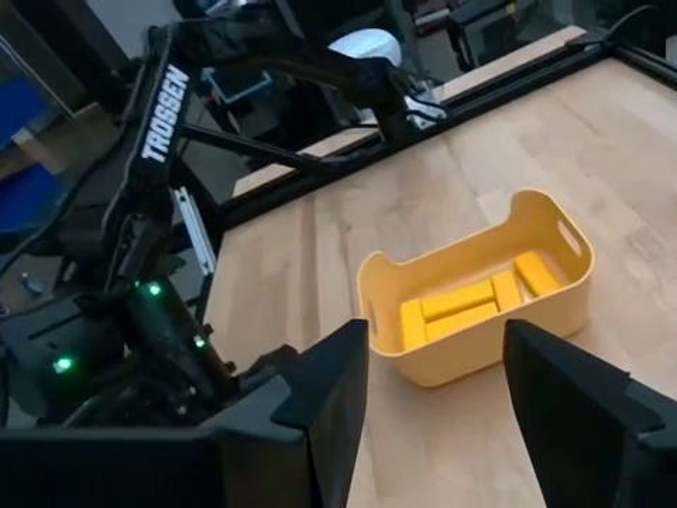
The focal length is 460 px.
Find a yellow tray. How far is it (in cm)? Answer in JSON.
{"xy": [538, 230], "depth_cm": 46.0}
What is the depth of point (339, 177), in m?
0.783
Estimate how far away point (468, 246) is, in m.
0.478
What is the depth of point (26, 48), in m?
3.913
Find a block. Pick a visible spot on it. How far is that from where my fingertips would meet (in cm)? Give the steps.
Where the fingertips would meet: pixel (441, 333), depth: about 10.9 cm
Block: pixel (446, 304), depth: about 46.6 cm
Ahead = object depth - fingertip depth = 46.6 - 10.9 = 35.7 cm
Right of the fingertips: about 4.0 cm
Down from the fingertips: about 3.1 cm
Straight-line distance = sqrt(ahead^2 + right^2 + down^2) = sqrt(35.7^2 + 4.0^2 + 3.1^2) = 36.1 cm
